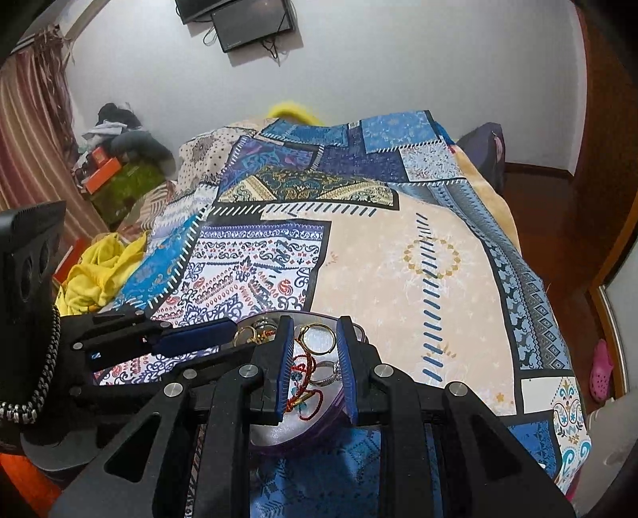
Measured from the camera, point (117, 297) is 10 in away.
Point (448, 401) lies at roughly 2 in from the camera.
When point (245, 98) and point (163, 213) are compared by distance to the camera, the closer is point (163, 213).
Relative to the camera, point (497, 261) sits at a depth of 7 in.
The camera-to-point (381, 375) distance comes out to 3 in.
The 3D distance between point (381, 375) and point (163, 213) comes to 27 in.
